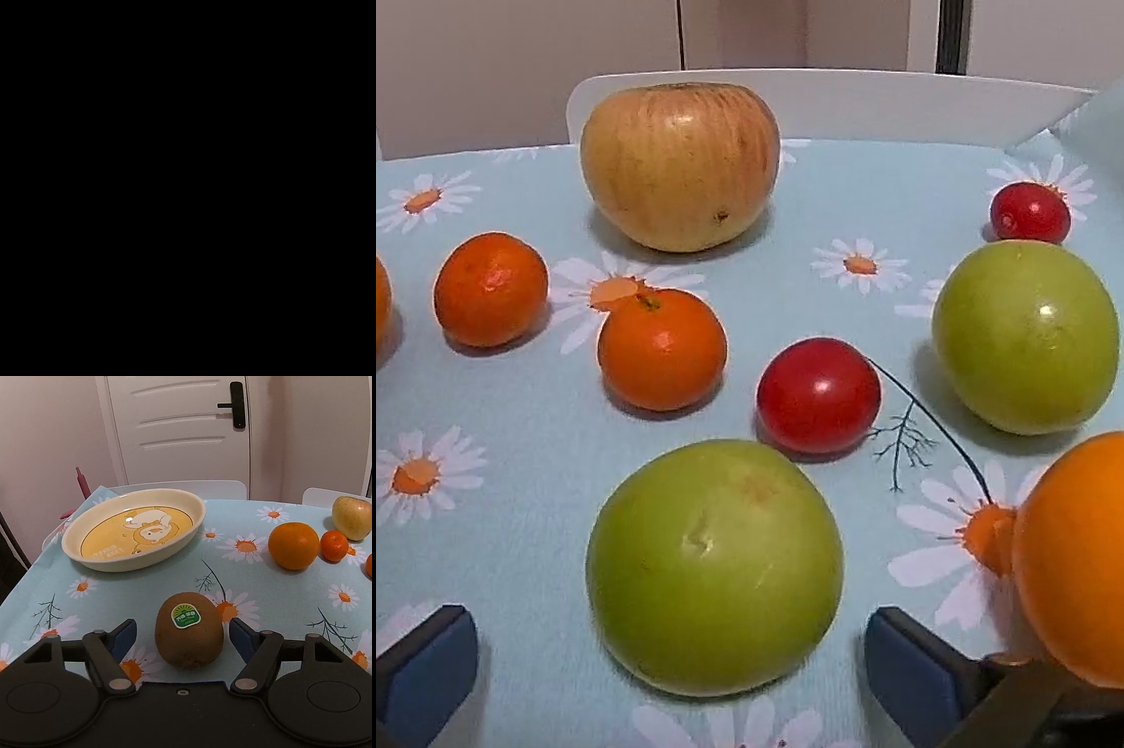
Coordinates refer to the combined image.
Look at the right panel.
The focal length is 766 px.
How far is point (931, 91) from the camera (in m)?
0.32
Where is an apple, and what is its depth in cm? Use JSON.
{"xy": [679, 169], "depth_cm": 24.9}
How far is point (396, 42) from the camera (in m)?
1.14
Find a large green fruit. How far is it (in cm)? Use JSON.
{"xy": [712, 566], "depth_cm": 13.8}
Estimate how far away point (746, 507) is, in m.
0.14
